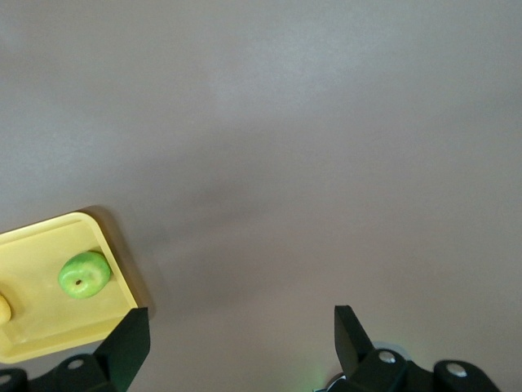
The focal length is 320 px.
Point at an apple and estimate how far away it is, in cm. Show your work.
Location: (84, 275)
Opposite edges: (75, 257), (93, 294)
Span in the image = √((93 − 75)² + (294 − 257)²) = 41 px
Actual span ≈ 7.4 cm
Distance = focal length × actual span / span in the image = 320 × 7.4 / 41 = 57.8 cm
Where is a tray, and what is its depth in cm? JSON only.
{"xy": [50, 322], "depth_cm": 64.9}
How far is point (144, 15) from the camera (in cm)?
48.4
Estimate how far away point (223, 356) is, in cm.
68.5
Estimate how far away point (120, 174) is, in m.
0.56
